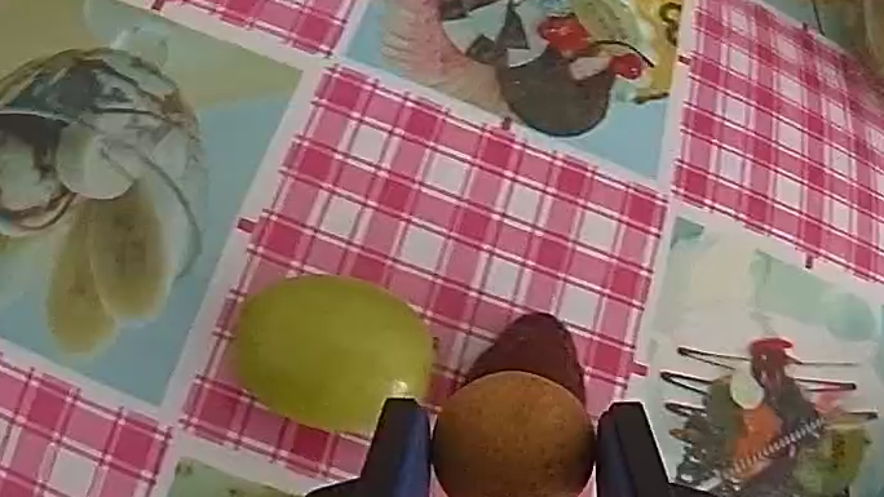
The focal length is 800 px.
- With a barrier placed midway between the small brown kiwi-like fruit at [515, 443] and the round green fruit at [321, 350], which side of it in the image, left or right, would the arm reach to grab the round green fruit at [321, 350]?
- left
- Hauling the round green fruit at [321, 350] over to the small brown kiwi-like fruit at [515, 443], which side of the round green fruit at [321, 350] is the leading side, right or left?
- right
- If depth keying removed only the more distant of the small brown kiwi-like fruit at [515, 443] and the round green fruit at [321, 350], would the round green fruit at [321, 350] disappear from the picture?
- yes
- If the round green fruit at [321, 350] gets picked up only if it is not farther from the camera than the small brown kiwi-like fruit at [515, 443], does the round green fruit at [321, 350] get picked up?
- no
